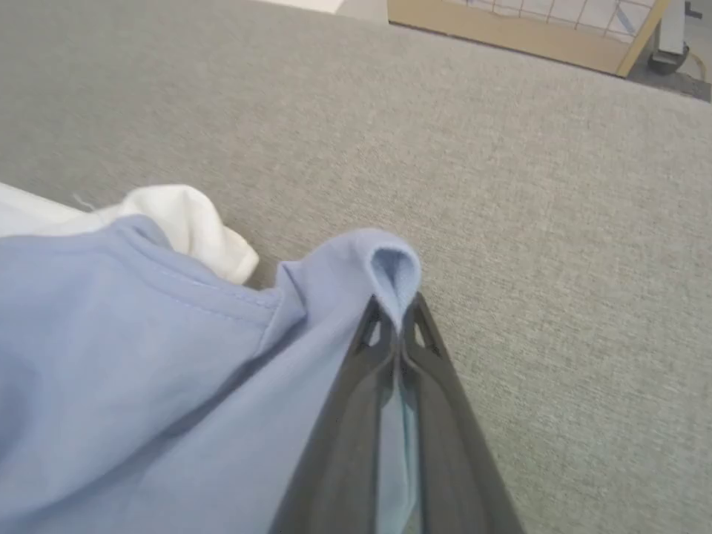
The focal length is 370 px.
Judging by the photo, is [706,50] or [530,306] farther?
[706,50]

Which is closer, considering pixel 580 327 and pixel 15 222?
pixel 580 327

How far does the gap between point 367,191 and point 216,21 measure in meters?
0.184

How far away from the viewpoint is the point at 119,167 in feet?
0.679

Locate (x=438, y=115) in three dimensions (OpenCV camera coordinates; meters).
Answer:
(0.045, -0.083, 0.196)

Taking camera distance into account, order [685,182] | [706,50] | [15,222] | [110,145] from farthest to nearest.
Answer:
[706,50], [110,145], [15,222], [685,182]

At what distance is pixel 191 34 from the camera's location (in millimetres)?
251

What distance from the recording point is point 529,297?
0.485ft

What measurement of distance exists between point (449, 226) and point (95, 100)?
0.231 meters

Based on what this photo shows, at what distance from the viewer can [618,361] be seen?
0.437 ft

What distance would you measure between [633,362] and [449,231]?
3.53 inches

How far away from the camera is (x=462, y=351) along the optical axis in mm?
143

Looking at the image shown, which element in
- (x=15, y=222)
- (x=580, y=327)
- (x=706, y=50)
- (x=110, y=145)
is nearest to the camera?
(x=580, y=327)

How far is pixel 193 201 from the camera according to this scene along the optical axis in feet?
0.486

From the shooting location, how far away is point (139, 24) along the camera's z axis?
26.4 cm

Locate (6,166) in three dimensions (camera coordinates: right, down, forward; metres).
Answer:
(-0.205, -0.059, 0.221)

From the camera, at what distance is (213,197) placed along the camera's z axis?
0.621ft

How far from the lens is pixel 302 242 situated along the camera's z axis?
17.2 cm

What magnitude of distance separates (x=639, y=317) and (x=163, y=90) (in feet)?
0.918

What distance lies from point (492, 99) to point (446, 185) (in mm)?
65

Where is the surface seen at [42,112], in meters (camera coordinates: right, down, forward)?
(-0.196, -0.097, 0.236)

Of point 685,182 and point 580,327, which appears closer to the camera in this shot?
point 580,327

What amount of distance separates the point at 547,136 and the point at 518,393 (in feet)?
0.429
